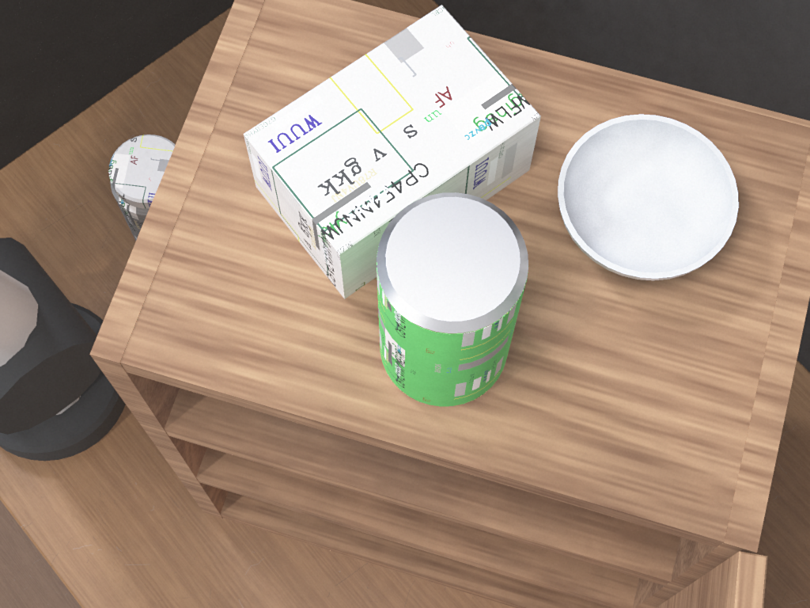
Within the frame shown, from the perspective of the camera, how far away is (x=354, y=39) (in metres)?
0.732

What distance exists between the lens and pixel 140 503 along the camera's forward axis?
105.8 centimetres

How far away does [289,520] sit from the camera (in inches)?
40.82

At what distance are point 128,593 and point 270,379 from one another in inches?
17.54

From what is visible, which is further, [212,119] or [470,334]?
[212,119]

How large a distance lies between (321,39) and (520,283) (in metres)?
0.249

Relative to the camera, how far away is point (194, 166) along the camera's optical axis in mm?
703

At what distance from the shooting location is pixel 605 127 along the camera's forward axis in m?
0.684

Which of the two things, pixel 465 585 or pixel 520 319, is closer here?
pixel 520 319

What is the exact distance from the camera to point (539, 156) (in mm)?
707

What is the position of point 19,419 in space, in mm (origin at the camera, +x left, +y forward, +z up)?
(288, 959, -87)

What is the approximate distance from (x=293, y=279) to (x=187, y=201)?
74 millimetres

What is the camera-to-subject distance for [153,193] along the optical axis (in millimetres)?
997

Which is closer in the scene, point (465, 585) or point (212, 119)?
point (212, 119)

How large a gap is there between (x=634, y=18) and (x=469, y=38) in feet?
1.781

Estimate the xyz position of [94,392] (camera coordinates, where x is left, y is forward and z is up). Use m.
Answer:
(0.255, 1.054, -0.072)

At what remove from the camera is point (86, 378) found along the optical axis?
0.986 m
